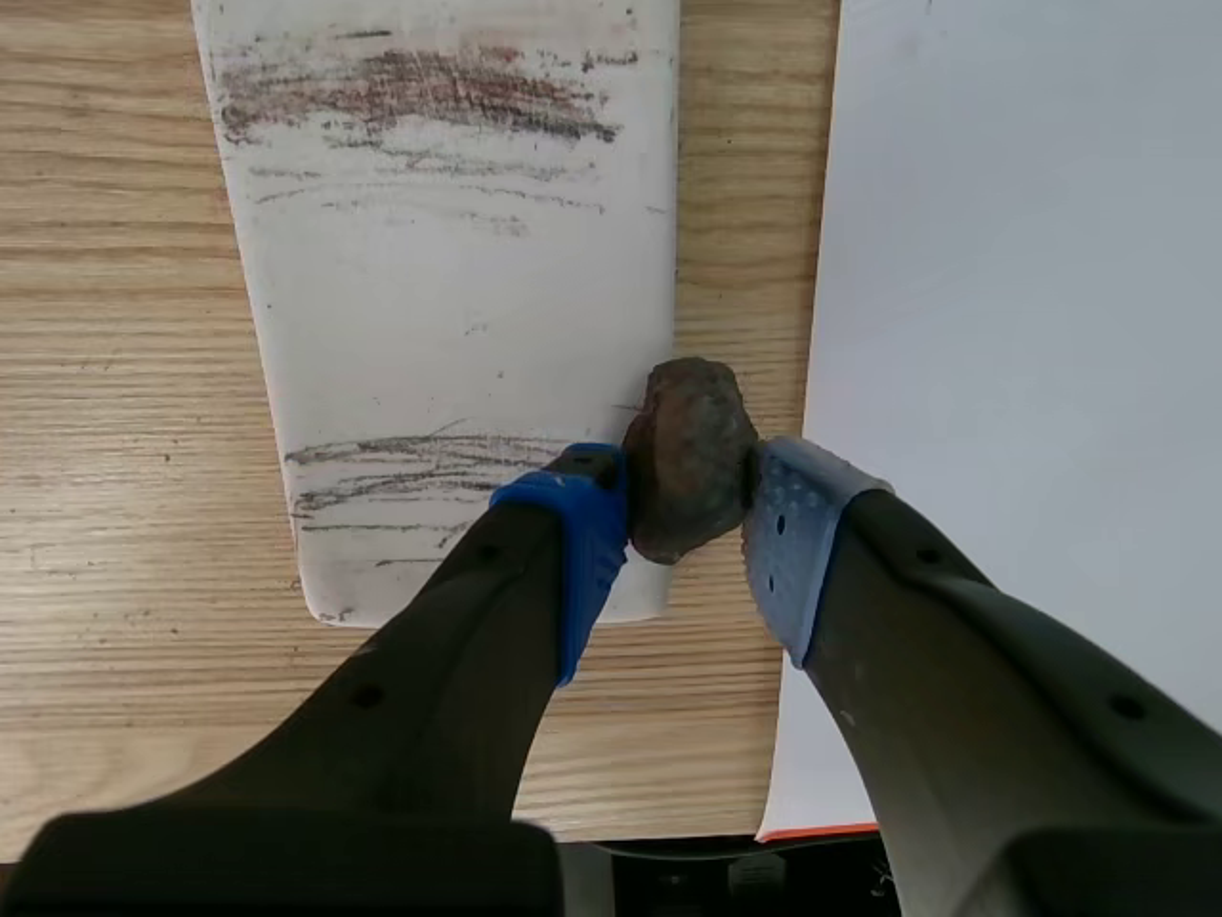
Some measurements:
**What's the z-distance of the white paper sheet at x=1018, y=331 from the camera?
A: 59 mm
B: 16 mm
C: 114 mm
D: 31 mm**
C

